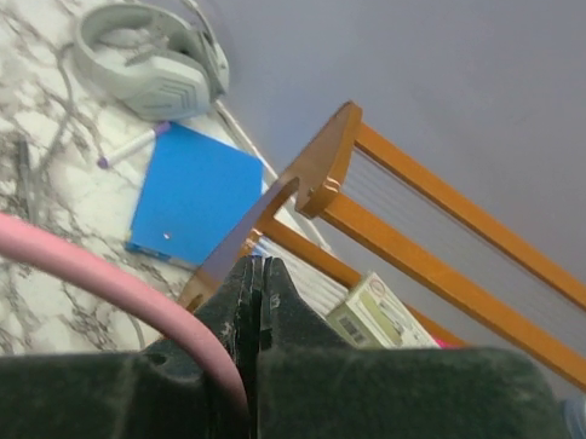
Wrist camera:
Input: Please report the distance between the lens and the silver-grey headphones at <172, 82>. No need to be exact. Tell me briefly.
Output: The range from the camera to the silver-grey headphones at <172, 82> is 59 cm.
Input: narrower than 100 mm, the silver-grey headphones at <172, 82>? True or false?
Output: False.
